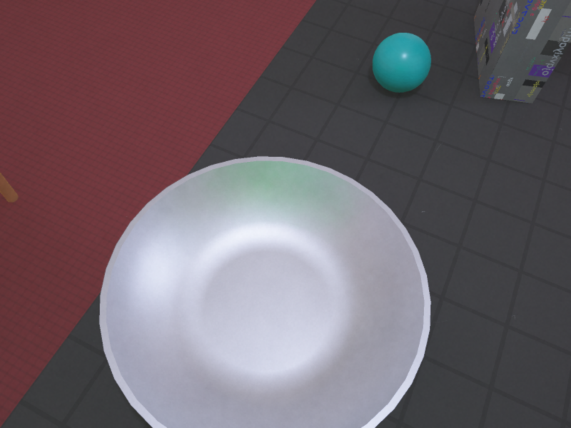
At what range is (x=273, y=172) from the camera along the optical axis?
0.283 meters

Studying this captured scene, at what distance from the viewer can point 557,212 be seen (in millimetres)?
308

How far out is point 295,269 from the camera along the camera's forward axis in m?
0.278

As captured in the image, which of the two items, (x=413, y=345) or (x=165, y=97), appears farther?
(x=165, y=97)

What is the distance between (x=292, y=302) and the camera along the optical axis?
0.878ft

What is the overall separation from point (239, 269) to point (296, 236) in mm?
38

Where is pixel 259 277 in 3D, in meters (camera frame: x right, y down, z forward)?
(-0.014, 0.035, 0.275)

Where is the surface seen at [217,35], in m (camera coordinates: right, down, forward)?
(-0.223, -0.585, 1.624)

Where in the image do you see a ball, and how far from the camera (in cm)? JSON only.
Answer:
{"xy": [401, 62], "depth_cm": 32.7}

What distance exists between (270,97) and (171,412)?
22.1 centimetres

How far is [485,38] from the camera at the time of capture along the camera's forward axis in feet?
1.194

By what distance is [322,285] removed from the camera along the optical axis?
0.896ft

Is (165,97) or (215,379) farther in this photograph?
(165,97)

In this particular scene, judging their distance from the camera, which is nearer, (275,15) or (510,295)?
(510,295)

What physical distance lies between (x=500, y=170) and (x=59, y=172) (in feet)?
4.077

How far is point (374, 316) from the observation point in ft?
0.841

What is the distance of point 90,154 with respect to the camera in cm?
135.2

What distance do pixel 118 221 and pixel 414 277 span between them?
3.633 ft
